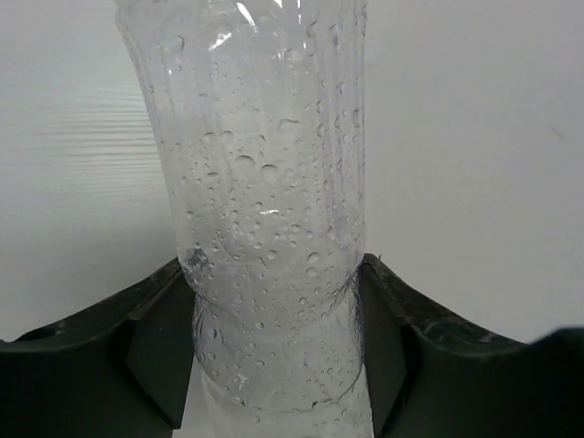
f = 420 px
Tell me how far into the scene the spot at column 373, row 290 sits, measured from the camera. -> Somewhere near 0.115m.
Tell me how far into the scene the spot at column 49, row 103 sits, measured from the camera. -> Somewhere near 0.256m.
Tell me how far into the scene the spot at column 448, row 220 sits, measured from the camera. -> Somewhere near 0.348m.
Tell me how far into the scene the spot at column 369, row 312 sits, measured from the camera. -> Somewhere near 0.123m.
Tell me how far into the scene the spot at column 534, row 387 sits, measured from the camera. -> Somewhere near 0.043m.
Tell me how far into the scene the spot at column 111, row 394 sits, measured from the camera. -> Somewhere near 0.074m.
